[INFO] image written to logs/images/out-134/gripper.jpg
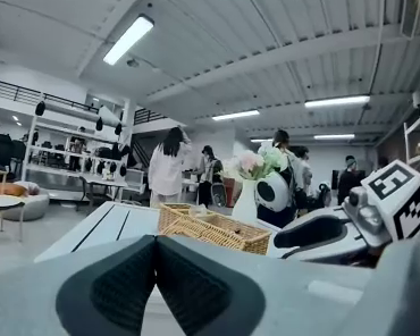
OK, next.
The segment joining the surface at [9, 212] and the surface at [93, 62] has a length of 3.1 m.
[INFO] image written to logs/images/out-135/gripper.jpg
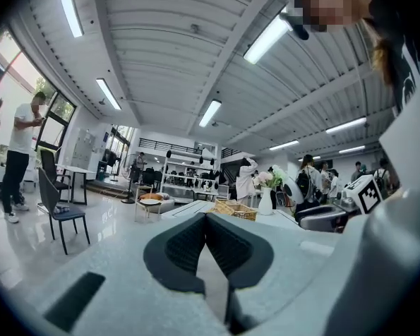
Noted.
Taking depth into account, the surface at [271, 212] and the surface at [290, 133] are 3.8 m apart.
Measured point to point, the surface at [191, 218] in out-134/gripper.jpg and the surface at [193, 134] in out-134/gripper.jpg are 5.3 m apart.
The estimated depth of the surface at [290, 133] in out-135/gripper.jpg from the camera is 3.2 m.
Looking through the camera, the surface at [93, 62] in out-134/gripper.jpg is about 2.4 m away.
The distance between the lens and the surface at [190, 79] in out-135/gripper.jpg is 1.7 m.
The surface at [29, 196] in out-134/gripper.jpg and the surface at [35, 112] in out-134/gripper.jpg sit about 1.4 m from each other.
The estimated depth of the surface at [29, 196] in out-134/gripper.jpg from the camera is 1.6 m.
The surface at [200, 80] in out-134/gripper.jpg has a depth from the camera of 3.2 m.
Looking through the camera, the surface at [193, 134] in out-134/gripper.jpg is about 5.5 m away.
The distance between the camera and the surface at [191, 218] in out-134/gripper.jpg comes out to 0.4 m.
